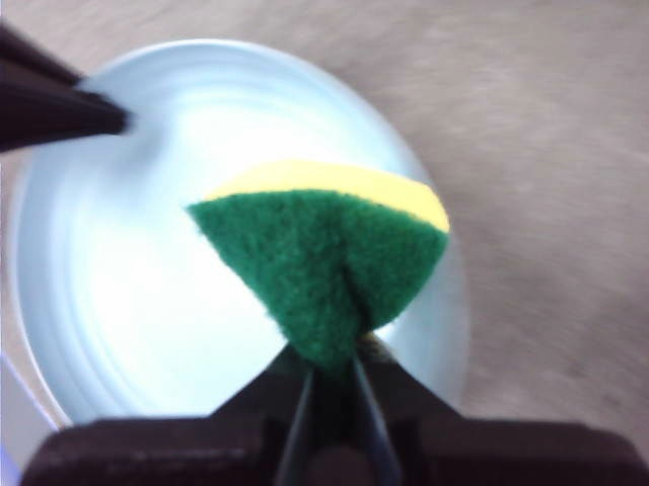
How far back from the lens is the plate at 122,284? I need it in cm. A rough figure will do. Roughly 24 cm.
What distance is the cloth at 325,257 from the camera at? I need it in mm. Roughly 103 mm.
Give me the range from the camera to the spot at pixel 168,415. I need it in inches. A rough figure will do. Roughly 9 in.
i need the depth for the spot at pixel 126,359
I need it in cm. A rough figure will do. Roughly 23 cm.
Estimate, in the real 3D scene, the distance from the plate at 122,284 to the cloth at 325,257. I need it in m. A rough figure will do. Roughly 0.17 m.
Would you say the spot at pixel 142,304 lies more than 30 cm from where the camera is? No.
